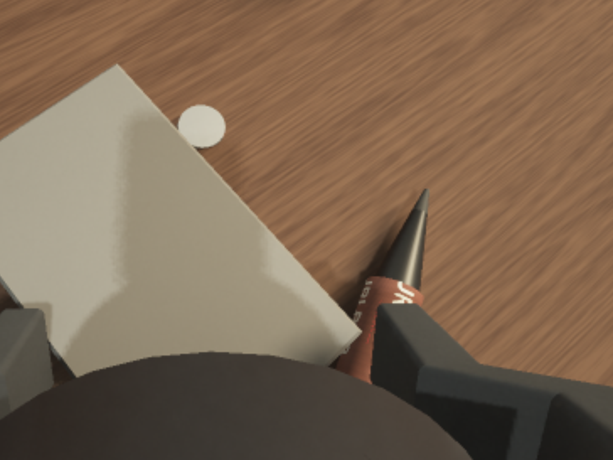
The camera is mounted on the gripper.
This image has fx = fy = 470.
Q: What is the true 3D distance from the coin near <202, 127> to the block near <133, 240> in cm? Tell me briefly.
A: ~8.2 centimeters
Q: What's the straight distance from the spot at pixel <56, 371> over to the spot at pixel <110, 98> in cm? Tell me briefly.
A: Approximately 9.0 centimeters.
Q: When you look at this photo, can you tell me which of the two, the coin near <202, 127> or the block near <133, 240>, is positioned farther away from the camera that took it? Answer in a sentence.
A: It would be the coin.
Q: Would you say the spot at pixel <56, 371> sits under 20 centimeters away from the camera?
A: Yes.
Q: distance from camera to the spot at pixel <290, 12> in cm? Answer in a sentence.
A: I'd say 20.4 centimeters.
